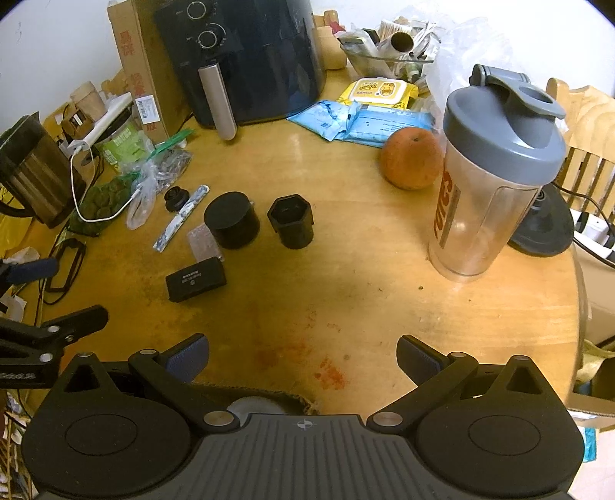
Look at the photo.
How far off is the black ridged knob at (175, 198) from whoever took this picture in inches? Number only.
15.2
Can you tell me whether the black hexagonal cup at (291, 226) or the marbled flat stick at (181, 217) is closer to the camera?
black hexagonal cup
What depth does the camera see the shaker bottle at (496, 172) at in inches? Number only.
5.4
